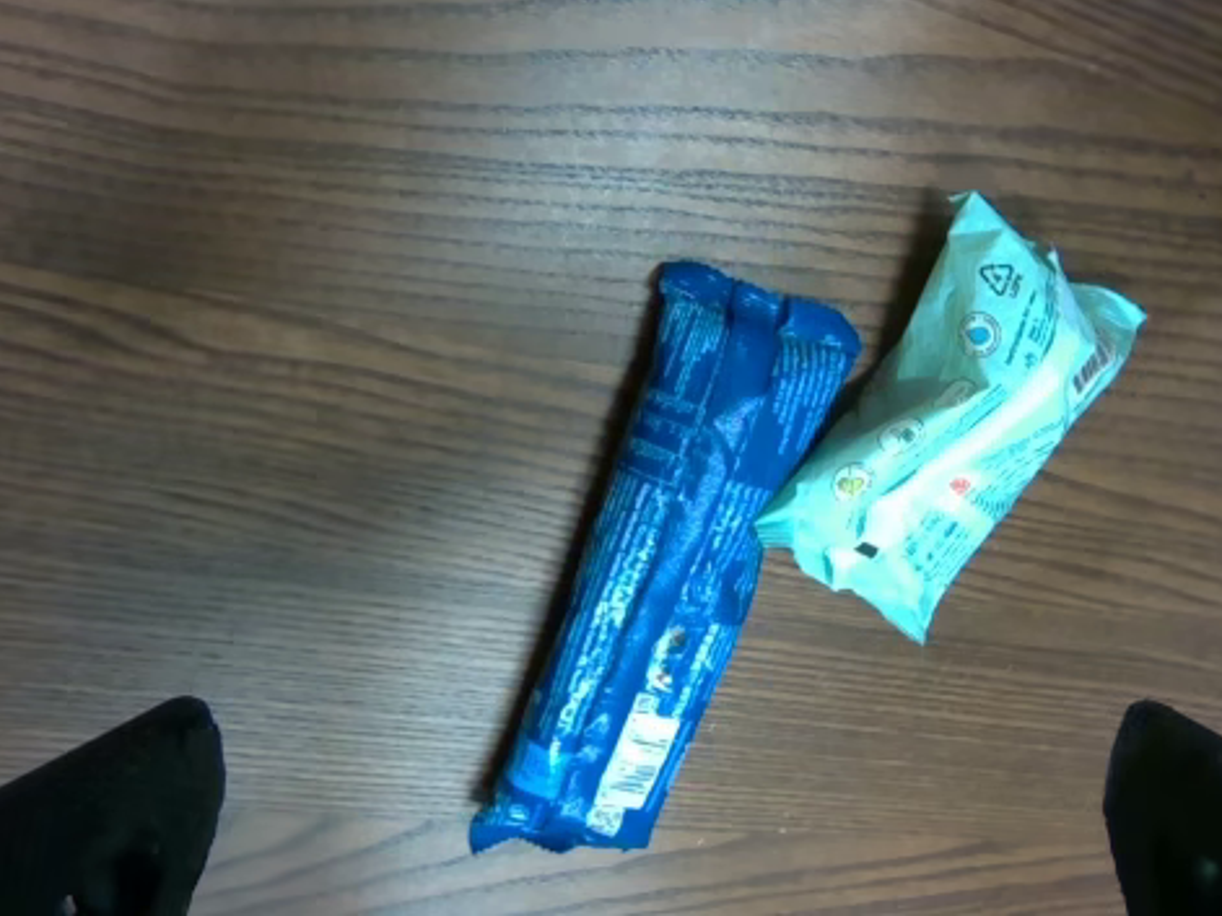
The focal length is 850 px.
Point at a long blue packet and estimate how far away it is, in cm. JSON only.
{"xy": [756, 346], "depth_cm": 23.6}
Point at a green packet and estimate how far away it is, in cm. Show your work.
Location: (1002, 361)
Edge pixels: (849, 587), (1055, 256)
Span in pixels = √((1055 - 849)² + (587 - 256)²) = 390 px
True span ≈ 11.3 cm
Depth = focal length · true span / span in pixels = 850 · 11.3 / 390 = 24.6 cm
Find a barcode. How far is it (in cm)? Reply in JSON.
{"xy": [1096, 367], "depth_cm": 24.9}
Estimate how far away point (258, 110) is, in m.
0.211
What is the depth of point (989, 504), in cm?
25.9
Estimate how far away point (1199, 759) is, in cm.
7.8
